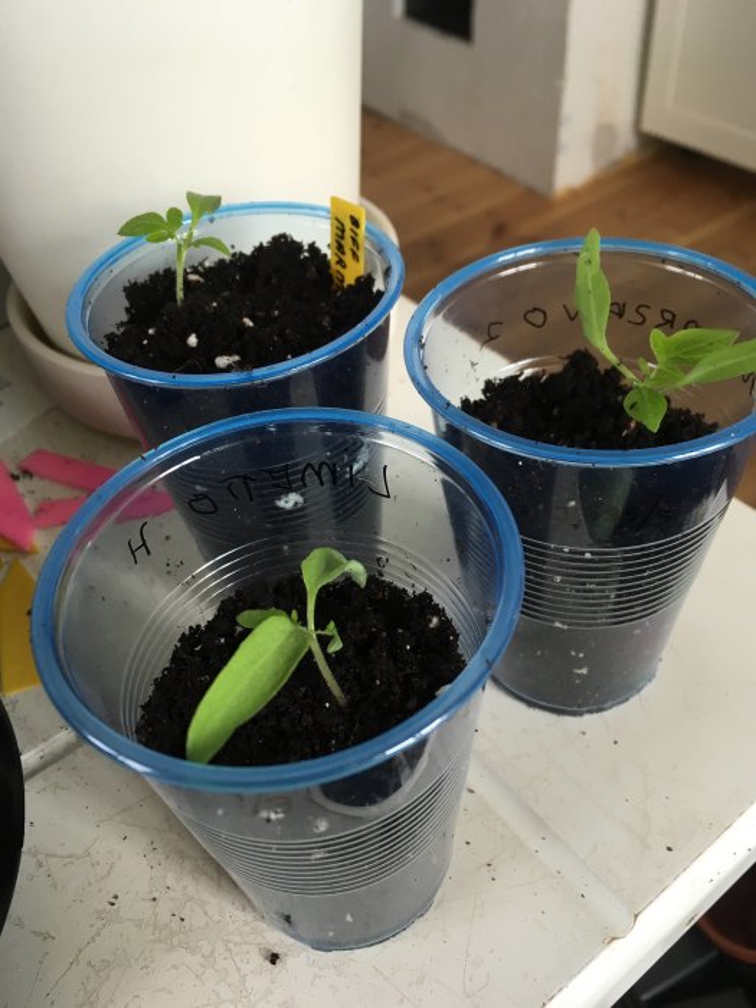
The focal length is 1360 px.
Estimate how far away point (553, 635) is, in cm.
26.8
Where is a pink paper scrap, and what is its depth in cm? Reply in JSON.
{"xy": [65, 470], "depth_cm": 34.1}
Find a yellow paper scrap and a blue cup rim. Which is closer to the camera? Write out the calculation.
Yellow paper scrap: pixel (347, 241), depth ≈ 29.5 cm
Blue cup rim: pixel (308, 766), depth ≈ 19.9 cm
Compare the depths: 19.9 < 29.5
Answer: blue cup rim
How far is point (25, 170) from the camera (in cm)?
29.0
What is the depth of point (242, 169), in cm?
30.5
